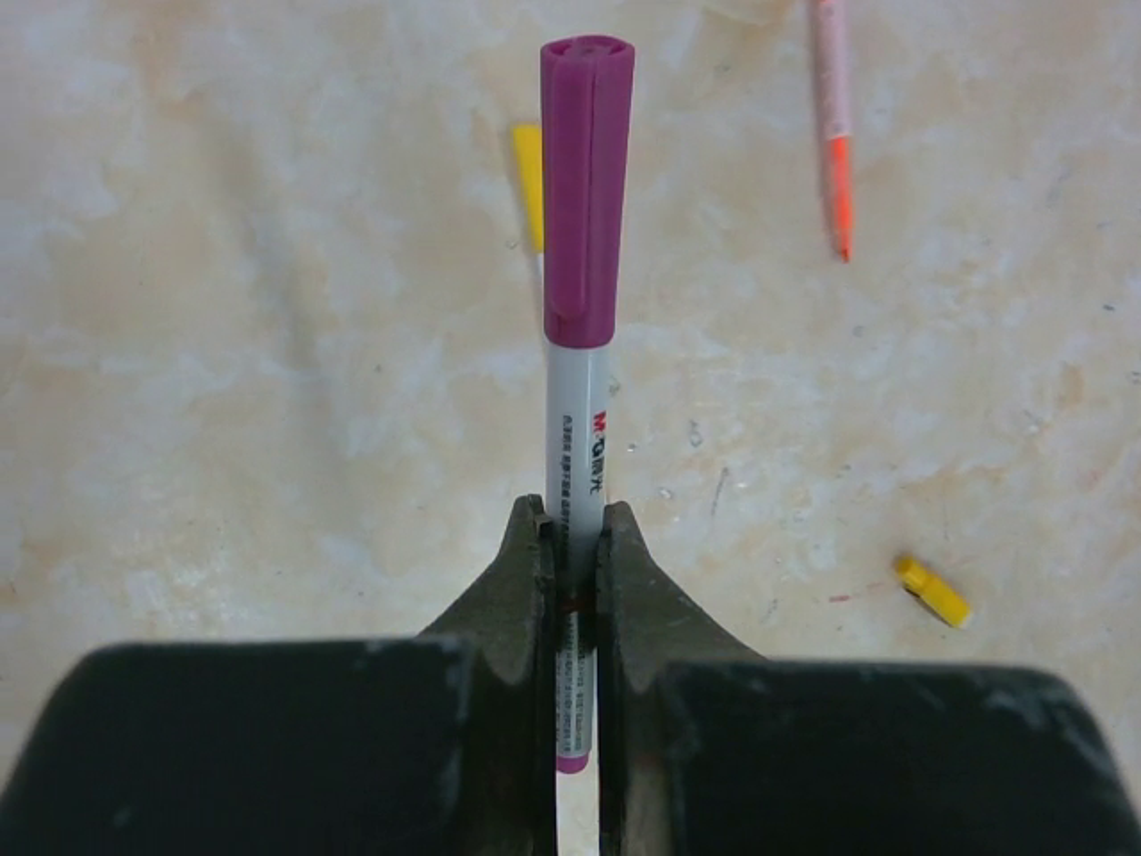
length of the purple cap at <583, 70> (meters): 0.041
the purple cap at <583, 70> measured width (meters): 0.010
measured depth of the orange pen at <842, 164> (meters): 0.259
